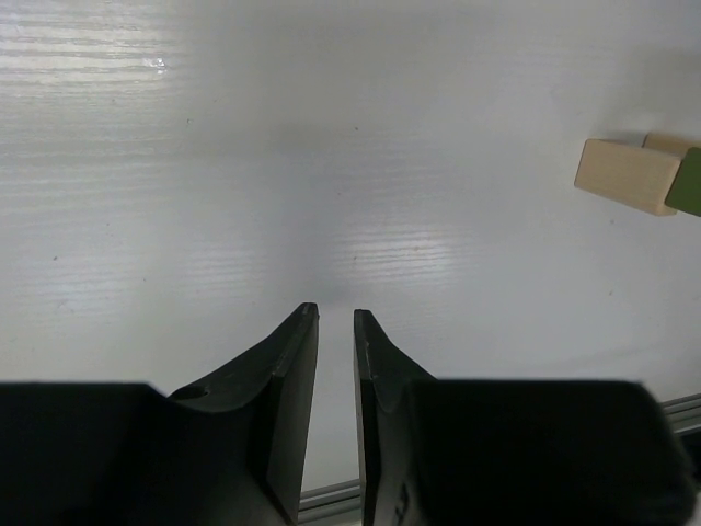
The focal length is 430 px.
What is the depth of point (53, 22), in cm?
16.3
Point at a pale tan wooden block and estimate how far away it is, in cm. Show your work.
Location: (633, 175)
Edges: (623, 203), (638, 147)
Span in pixels = sqrt((638 - 623)^2 + (203 - 147)^2) = 58 px
Physical span ≈ 3.0 cm
Distance from the camera = focal length * physical span / span in pixels = 430 * 3.0 / 58 = 22.2 cm
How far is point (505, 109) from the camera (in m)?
0.235
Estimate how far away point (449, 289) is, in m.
0.276
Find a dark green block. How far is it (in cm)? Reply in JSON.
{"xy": [685, 194], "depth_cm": 20.7}
